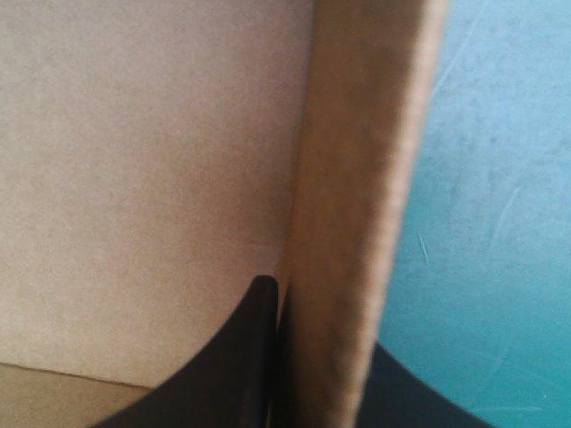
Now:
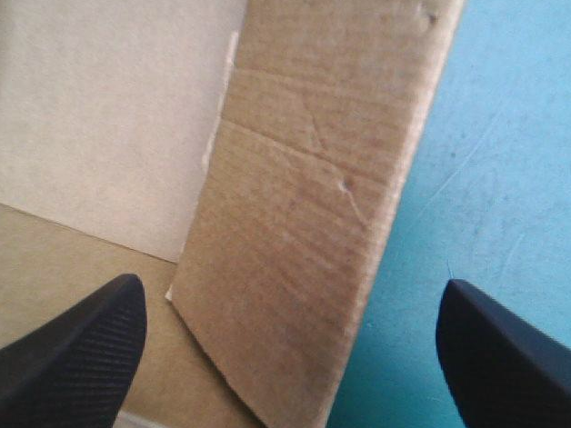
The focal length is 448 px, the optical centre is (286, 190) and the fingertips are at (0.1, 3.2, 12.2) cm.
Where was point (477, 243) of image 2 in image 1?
[456, 205]
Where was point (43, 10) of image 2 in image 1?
out of view
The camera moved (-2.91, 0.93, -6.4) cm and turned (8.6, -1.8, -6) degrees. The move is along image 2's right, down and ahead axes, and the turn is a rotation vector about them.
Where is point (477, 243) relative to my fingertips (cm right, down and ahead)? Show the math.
Same point in image 1: (456, 205)
Lens distortion: small
Without the rotation = (456, 205) rotated by (-8.6, 1.8, 6) degrees = (470, 293)
Disparity in y = 293 − 243 = 50 px
Pixels from centre = 293 − 190 = 103 px
Depth = (focal length × move down − pixels from centre × move ahead) ÷ disparity = (448 × 0.93 − 103 × (-6.4)) ÷ 50 = (416.64 − (-659.2)) ÷ 50 = 1075.84 ÷ 50 = 21.5 cm
Right of the camera = (x − centre x) × depth ÷ focal length = (477 − 286) × 21.5 ÷ 448 = 9.2 cm
Down from the camera = (y − centre y) × depth ÷ focal length = (243 − 190) × 21.5 ÷ 448 = 2.5 cm
From the fingertips = (right, down, depth) − fingertips = (9.2, 2.5, 21.5) − (0.1, 3.2, 12.2) = (9.1, -0.7, 9.3) cm
If I closed now, would that point be between the fingertips? no
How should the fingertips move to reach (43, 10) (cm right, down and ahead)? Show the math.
Same point in image 1: out of view, so can't triangulate
Estimated depth ≈ 23.0 cm
Right of the camera ≈ -12.4 cm
Down from the camera ≈ -9.1 cm
From the fingertips = (right, down, depth) − fingertips = (-12.4, -9.1, 23.0) − (0.1, 3.2, 12.2) = (-12.5, -12.3, 10.8) cm
If I closed now, would that point be between the fingertips? no
